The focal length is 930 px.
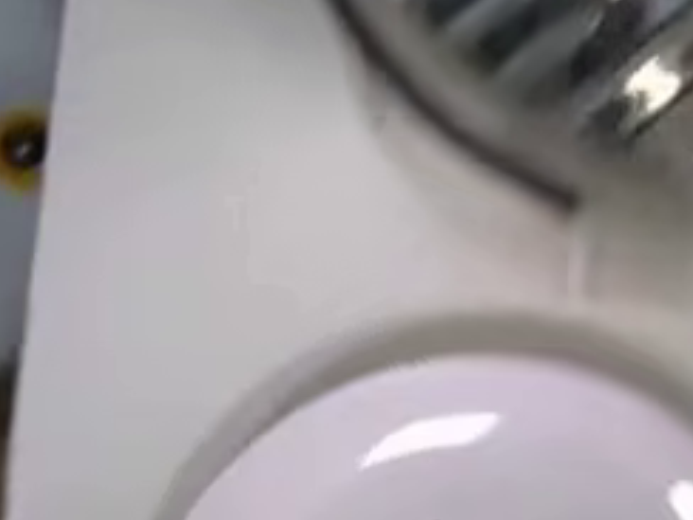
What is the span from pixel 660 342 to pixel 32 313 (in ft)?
0.983

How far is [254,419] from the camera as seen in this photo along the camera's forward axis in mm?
459

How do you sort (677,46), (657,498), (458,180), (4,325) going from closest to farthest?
(677,46) < (657,498) < (458,180) < (4,325)

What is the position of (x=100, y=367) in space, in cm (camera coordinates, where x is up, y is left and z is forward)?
(-5.2, 11.1, 47.2)

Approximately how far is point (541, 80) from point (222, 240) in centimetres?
20.5

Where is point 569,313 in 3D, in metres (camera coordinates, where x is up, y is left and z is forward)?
(-0.026, -0.110, 0.453)

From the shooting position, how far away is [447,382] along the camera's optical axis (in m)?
0.428

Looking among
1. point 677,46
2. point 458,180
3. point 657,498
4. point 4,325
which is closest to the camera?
point 677,46

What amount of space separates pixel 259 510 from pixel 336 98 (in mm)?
204

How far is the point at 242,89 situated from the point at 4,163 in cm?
60.9

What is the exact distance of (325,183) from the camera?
0.479m

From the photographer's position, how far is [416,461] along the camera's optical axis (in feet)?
1.425

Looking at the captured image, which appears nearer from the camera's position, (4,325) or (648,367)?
(648,367)

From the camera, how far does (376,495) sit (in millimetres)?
435

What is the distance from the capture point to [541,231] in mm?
462

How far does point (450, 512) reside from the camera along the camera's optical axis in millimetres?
434

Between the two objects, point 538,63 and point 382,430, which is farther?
point 382,430

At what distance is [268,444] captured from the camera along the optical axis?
42.9 cm

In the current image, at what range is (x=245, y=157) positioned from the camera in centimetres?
48.6

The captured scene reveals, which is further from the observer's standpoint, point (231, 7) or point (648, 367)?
point (231, 7)

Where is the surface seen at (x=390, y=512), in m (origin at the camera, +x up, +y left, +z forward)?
(-0.118, -0.021, 0.435)

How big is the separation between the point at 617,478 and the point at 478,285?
0.383 ft

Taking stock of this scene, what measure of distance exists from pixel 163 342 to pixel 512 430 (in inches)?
6.70
